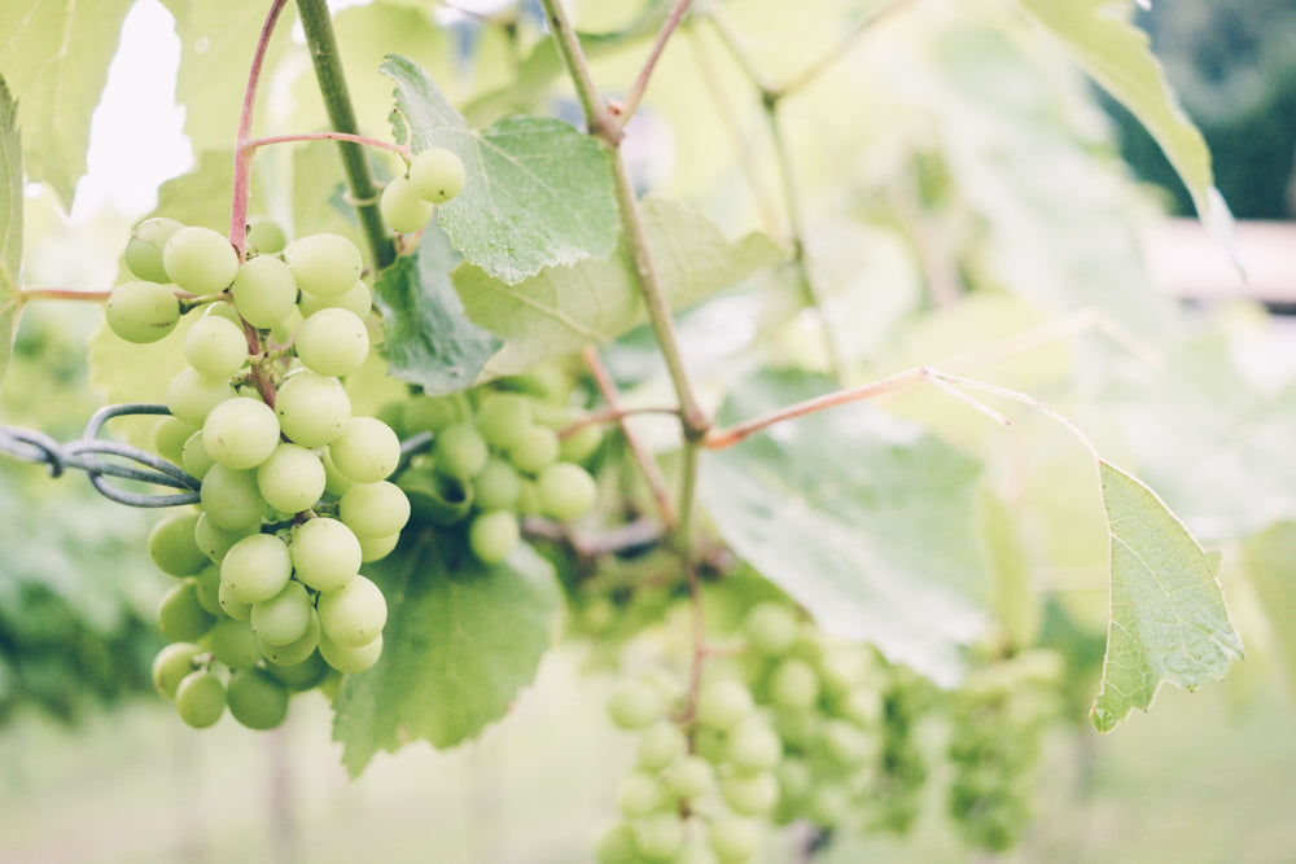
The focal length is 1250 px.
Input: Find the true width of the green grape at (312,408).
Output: ~1.5 cm
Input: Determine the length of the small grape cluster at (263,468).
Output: ~9.8 cm
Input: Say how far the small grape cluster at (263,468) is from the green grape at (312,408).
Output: ~1.6 cm
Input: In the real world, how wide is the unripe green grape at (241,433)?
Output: ~1.4 cm
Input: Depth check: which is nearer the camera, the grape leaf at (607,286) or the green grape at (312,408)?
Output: The green grape
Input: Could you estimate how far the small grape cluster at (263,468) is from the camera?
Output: ~24.2 cm
